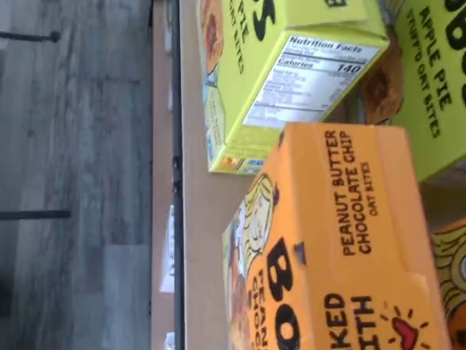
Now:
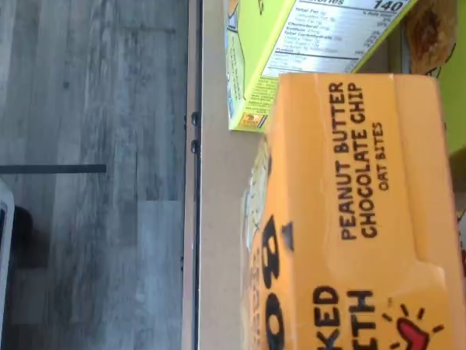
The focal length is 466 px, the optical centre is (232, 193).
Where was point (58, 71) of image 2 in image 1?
[23, 119]
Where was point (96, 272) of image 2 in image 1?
[60, 320]
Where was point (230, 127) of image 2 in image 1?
[209, 169]
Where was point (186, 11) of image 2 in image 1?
[150, 62]
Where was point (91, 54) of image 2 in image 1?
[56, 102]
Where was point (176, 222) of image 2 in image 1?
[143, 265]
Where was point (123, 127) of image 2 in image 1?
[88, 173]
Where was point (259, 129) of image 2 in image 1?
[236, 171]
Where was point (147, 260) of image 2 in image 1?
[114, 305]
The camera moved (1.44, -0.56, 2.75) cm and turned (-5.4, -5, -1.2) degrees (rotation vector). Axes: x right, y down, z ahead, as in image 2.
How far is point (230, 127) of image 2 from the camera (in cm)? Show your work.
In image 1: (209, 169)
Lens distortion: small
Corrected for the turn = (209, 169) rotated by (5.4, 5, 1.2) degrees = (251, 125)
Disparity in x = 251 - 230 = 21 px
Pixels from centre = 251 - 232 = 19 px
Depth = (focal length × move right - pixels from centre × move ahead) / disparity = (466 × 1.44 - 19 × 2.75) / 21 = (671.04 - 52.25) / 21 = 618.79 / 21 = 29.5 cm
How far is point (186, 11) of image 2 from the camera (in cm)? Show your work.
In image 1: (150, 62)
Lens distortion: small
Corrected for the turn = (150, 62) rotated by (5.4, 5, 1.2) degrees = (193, 14)
Disparity in x = 193 - 186 = 7 px, too small to triangulate
Estimated depth ≈ 114.4 cm
